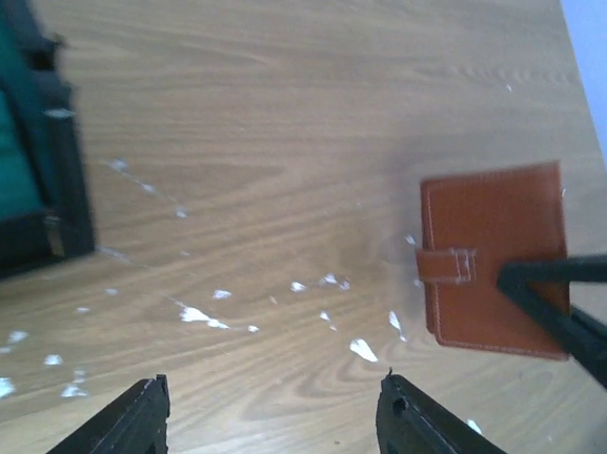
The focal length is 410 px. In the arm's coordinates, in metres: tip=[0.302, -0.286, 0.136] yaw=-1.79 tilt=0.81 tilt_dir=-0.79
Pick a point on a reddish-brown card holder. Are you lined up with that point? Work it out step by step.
Reddish-brown card holder: at (488, 220)
Spot straight below the gripper: (148, 373)
Offset right in the picture ≈ 0.168 m
Offset up in the picture ≈ 0.080 m
Picture right, in the arm's axes = (cos(yaw), sin(yaw)) = (cos(-1.79), sin(-1.79)) = (-0.217, -0.976)
Picture up, in the arm's axes = (-sin(yaw), cos(yaw)) = (0.976, -0.217)
Move = offset right × picture right + offset up × picture up = 0.168 × (-0.217, -0.976) + 0.080 × (0.976, -0.217) = (0.042, -0.181) m
Goal = tip + move = (0.302, -0.286) + (0.042, -0.181) = (0.344, -0.467) m
Distance to move = √(0.042² + (-0.181)²) = 0.186 m
Lined up (within 0.02 m)? 0.186 ≥ 0.02, so no
